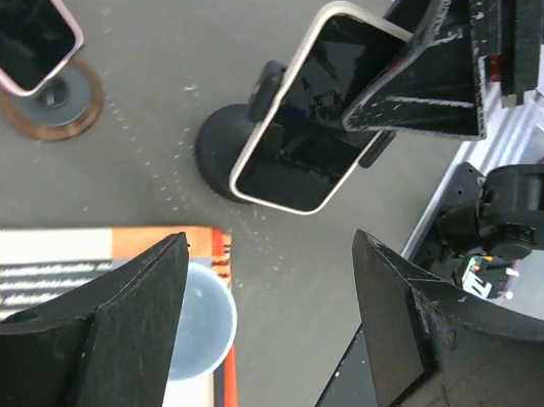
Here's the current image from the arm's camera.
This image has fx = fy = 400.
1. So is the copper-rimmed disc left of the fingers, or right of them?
Left.
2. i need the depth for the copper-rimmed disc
Approx. 38.4 cm.
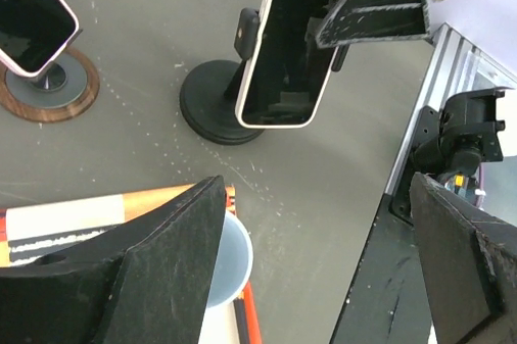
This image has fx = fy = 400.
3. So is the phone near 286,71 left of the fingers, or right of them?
Left.
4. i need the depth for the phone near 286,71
Approx. 33.4 cm.
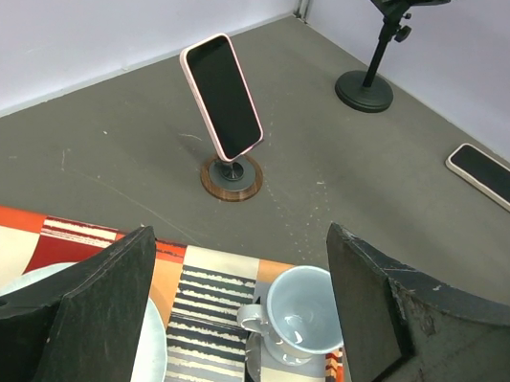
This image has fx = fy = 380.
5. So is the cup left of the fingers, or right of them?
Right.
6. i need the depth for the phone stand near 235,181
Approx. 55.2 cm.
